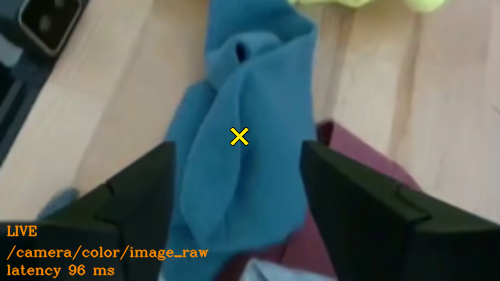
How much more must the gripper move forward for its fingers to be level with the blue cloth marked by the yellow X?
Around 4.4 cm.

